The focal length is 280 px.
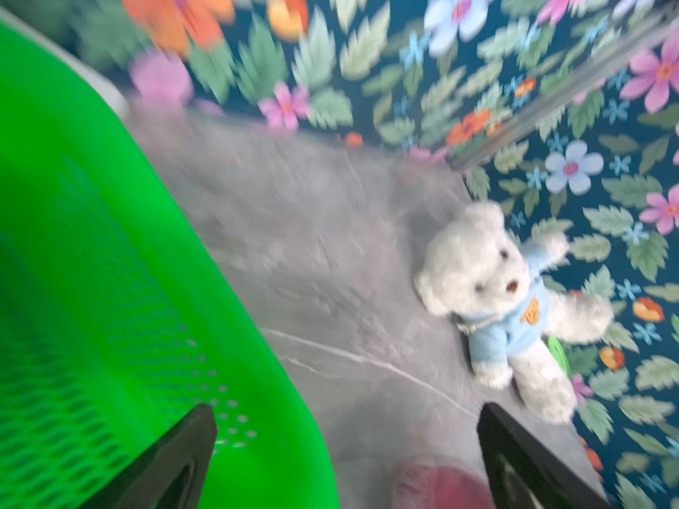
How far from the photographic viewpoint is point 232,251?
237 mm

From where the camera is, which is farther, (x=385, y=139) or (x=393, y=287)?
(x=385, y=139)

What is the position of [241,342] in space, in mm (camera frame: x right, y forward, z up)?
(-40, 118, -34)

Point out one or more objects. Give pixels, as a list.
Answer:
- pink fruit (434, 484)

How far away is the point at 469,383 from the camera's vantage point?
36.3 centimetres

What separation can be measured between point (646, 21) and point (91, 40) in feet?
2.316

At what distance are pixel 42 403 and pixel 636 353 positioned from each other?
778 millimetres

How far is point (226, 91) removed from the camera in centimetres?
29.1

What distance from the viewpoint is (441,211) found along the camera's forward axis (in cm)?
49.5

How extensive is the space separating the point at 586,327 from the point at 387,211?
339 mm

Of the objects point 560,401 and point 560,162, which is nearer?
point 560,401

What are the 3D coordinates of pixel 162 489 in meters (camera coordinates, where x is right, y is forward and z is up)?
(-0.043, 0.070, -0.053)

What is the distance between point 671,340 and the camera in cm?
46.0

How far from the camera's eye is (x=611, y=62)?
1.503 feet

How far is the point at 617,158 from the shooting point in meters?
0.480

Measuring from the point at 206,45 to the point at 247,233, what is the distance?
15.3 cm

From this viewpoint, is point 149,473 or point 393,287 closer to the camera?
point 149,473

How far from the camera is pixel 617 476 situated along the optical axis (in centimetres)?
53.2
